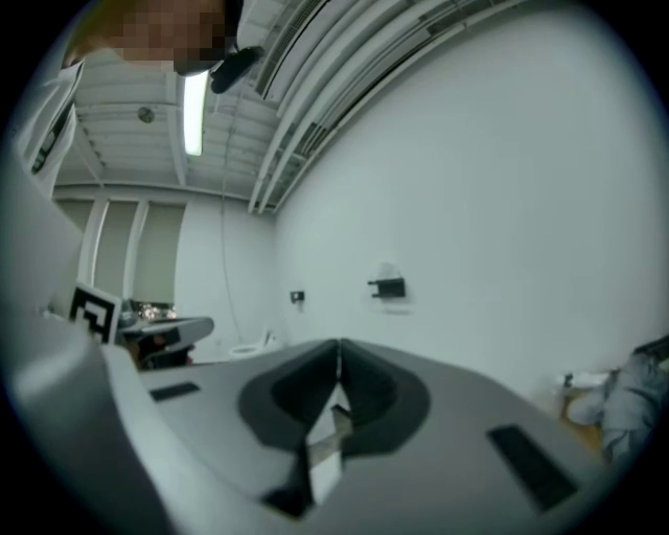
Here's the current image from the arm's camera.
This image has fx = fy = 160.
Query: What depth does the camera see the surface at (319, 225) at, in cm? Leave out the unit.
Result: 147
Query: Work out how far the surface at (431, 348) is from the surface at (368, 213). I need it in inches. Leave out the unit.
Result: 33
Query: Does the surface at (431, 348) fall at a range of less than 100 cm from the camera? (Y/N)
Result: Y.
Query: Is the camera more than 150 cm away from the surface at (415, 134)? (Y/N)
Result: N.
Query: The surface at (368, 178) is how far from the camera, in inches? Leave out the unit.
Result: 39
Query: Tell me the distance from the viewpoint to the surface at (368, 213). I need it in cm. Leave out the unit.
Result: 98
